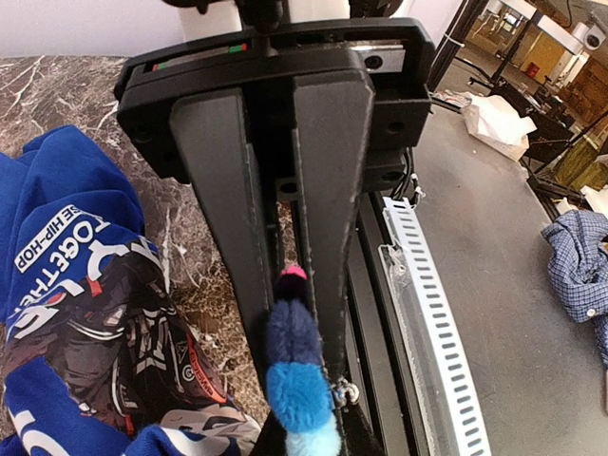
Input: What is the distance between the camera and the surface at x=550, y=136?
Output: Maybe 262.3 centimetres.
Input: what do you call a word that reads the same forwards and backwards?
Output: it's called a palindrome, like the word level.
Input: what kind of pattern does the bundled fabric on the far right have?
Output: it has a small checked pattern.
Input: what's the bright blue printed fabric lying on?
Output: a brown marbled surface
Input: What is the distance between the camera and the spot at x=299, y=399?
Output: The spot at x=299, y=399 sits about 6.1 centimetres away.
Input: How far apart, point to point, are the spot at x=299, y=399 and the surface at x=312, y=92?
Output: Just about 6.9 centimetres.
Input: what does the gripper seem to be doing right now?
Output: it seems to be holding a fuzzy blue item between its two fingers.
Input: Estimate depth: the surface at x=110, y=268.
Output: Roughly 17.1 centimetres.
